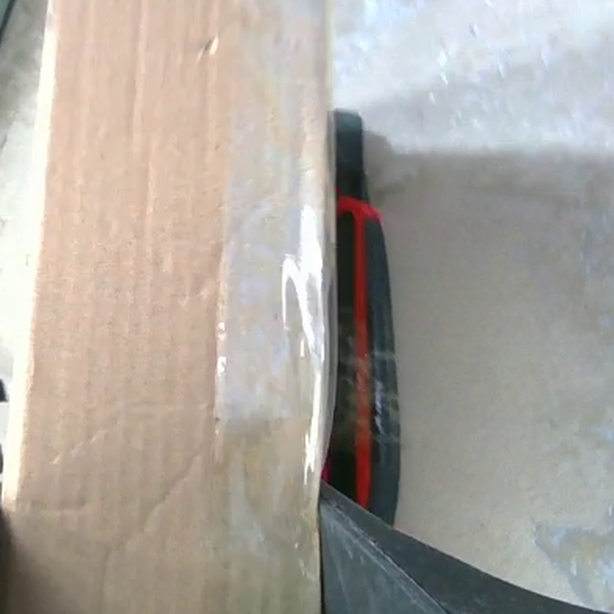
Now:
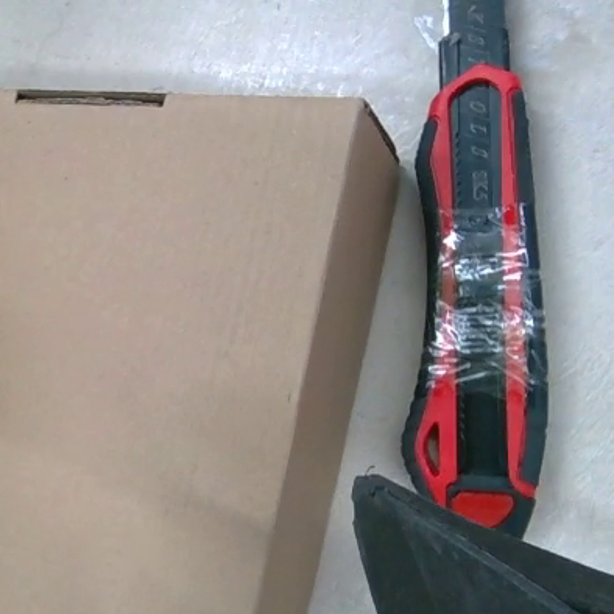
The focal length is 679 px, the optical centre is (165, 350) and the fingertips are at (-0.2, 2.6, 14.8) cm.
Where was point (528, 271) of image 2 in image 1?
[374, 354]
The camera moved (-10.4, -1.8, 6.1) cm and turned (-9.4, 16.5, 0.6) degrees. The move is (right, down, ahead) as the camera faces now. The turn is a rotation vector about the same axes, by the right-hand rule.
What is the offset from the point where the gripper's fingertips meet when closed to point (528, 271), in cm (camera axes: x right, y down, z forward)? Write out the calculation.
Match in image 1: (374, 354)
Lens distortion: small
Without the rotation = (374, 354) rotated by (9.4, -16.5, -0.6) degrees = (173, 242)
Disparity in x = 173 - 528 = -355 px
Pixels from centre = 173 - 165 = 8 px
Depth = (focal length × move right - pixels from centre × move ahead) / disparity = (679 × (-10.4) - 8 × 6.1) / (-355) = (-7061.6 - 48.8) / (-355) = -7110.4 / (-355) = 20.0 cm
Right of the camera = (x - centre x) × depth / focal length = (528 - 165) × 20.0 / 679 = 10.7 cm
Down from the camera = (y - centre y) × depth / focal length = (271 - 350) × 20.0 / 679 = -2.3 cm
From the fingertips = (right, down, depth) - fingertips = (10.7, -2.3, 20.0) - (-0.2, 2.6, 14.8) = (10.9, -4.9, 5.2) cm
Between the fingers? no
